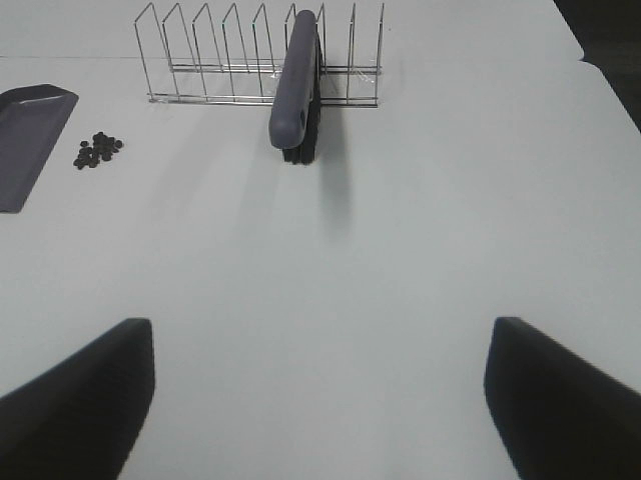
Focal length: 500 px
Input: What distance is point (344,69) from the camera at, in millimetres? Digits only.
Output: 701
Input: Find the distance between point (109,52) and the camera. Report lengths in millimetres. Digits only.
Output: 753
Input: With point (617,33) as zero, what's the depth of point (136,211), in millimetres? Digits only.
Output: -1484
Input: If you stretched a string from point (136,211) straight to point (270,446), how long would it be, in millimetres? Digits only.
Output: 283
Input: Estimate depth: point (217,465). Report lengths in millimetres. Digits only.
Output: 346
